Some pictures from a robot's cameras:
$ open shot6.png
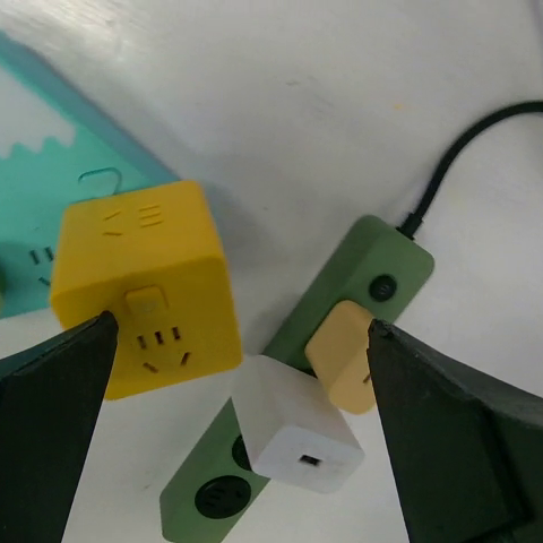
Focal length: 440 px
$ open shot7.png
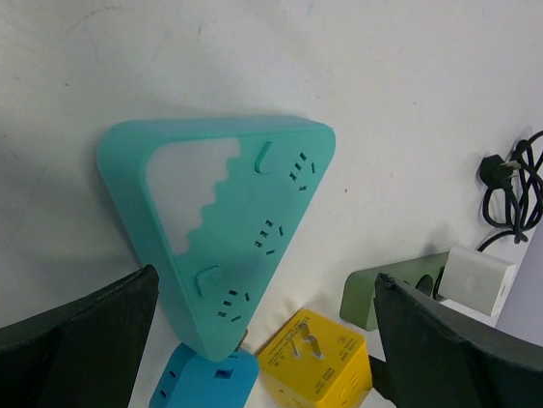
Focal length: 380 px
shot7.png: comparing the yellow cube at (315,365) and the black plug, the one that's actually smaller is the black plug.
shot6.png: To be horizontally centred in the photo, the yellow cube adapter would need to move right.
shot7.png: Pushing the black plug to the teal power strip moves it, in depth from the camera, closer
